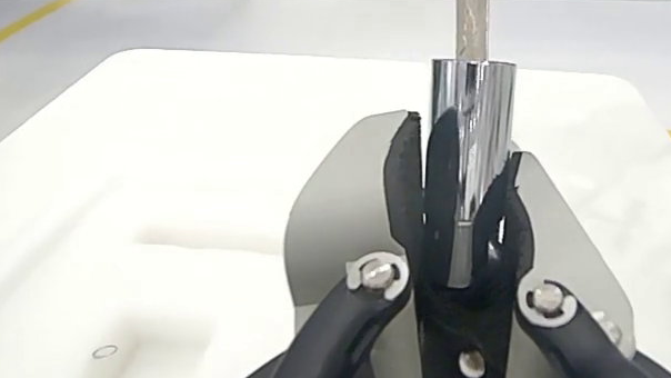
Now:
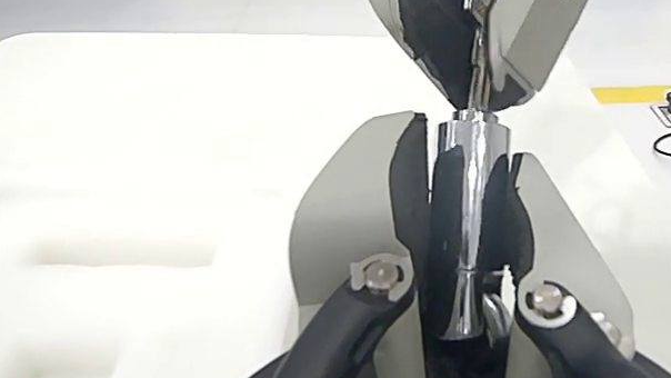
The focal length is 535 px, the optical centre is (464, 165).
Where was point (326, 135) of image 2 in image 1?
hidden
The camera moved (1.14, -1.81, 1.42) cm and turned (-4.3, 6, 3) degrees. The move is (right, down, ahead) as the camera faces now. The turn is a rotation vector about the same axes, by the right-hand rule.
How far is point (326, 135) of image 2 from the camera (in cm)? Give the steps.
Same point in image 1: hidden, so can't triangulate
Estimated depth ≈ 44.2 cm
